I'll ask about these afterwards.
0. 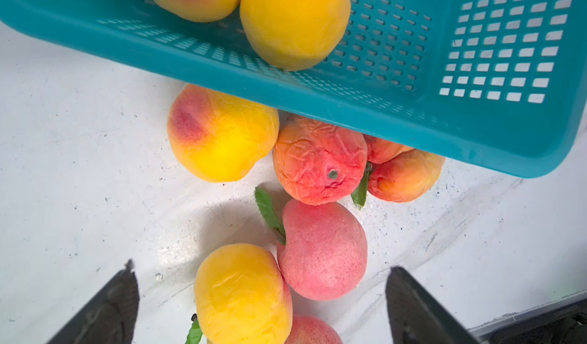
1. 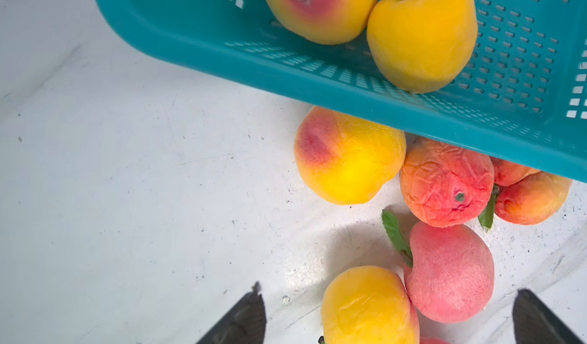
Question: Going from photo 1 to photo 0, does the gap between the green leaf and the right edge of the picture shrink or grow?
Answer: grow

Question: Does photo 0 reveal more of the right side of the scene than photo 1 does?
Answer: yes

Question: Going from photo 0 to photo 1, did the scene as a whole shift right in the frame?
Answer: yes

